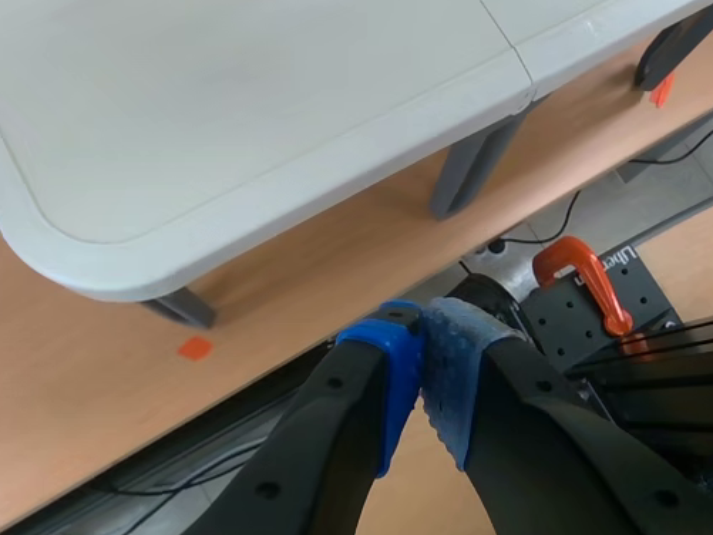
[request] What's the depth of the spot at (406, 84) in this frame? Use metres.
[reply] The camera is 0.301 metres from the spot at (406, 84).
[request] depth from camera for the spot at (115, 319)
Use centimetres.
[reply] I'd estimate 49.5 centimetres.
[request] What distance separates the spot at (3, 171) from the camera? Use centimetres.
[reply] Somewhere near 27.4 centimetres.
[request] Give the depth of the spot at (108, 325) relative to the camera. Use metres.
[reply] Depth: 0.494 metres.
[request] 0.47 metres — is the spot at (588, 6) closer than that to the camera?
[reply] yes
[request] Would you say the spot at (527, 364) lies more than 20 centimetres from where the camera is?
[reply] no
